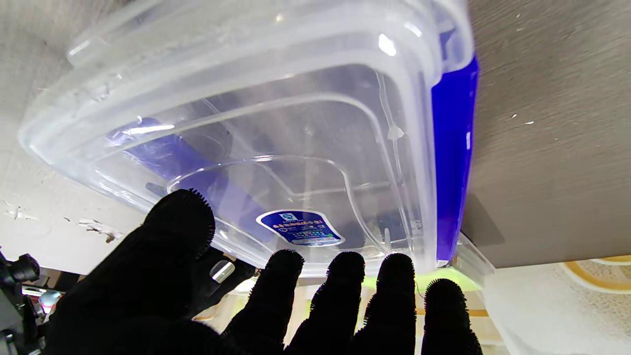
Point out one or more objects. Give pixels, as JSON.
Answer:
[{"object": "lid", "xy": [315, 123]}]

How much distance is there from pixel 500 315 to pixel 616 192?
0.261 m

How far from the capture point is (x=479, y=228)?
0.307 meters

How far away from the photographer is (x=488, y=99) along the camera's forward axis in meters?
0.150

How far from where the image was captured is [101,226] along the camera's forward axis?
1.349 ft

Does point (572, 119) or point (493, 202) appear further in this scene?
point (493, 202)

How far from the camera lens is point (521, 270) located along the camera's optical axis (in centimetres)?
41.5

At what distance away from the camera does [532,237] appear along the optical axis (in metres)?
0.318

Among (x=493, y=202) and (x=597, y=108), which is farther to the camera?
(x=493, y=202)

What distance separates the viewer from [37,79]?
162 millimetres

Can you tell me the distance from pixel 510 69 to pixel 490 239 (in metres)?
0.269

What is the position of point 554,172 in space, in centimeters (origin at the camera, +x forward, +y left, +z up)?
(20.4, -18.8, 1.2)

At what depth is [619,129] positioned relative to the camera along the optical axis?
160mm

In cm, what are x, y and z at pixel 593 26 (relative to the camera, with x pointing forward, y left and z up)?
(11.1, -12.1, 6.9)

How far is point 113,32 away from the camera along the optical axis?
0.130 meters

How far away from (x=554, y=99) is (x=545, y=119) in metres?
0.016

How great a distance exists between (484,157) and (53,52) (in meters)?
0.274

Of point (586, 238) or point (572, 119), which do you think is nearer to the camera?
point (572, 119)
